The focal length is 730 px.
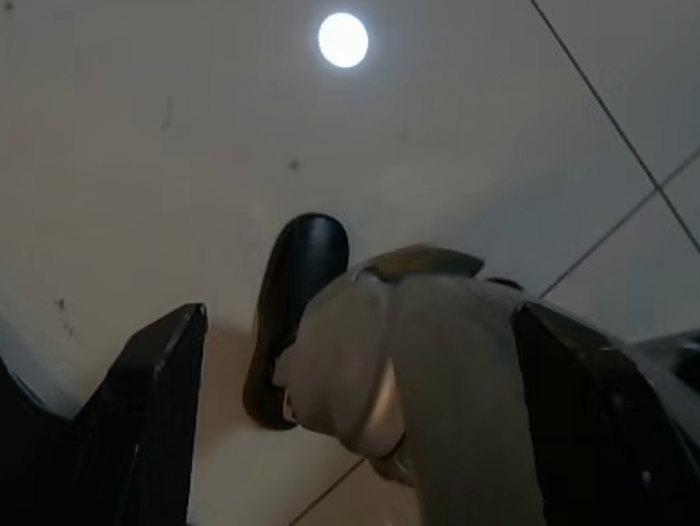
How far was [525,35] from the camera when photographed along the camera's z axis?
0.666 meters

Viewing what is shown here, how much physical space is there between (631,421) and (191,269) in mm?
557

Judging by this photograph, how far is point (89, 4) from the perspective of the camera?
57.8 centimetres

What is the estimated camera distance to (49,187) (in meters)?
0.580

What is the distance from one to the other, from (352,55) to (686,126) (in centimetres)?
33.0

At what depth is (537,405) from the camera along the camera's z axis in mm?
107

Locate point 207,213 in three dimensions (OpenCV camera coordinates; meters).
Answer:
(-0.123, -0.043, 0.614)

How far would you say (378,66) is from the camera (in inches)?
25.14

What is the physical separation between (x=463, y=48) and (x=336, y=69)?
0.118m

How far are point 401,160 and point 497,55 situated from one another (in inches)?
5.14

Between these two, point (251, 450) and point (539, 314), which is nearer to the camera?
point (539, 314)

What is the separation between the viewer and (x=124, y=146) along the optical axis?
0.592m

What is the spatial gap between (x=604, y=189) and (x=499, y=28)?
180mm

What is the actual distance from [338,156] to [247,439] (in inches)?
10.26

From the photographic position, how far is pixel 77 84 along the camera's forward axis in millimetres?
580

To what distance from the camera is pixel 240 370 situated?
24.87 inches

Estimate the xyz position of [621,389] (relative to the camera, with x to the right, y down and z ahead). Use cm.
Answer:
(3.2, 1.5, 8.9)

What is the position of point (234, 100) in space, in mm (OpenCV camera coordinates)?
(-99, -138, 612)

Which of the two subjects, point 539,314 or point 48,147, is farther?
point 48,147

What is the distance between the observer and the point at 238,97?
2.010 ft
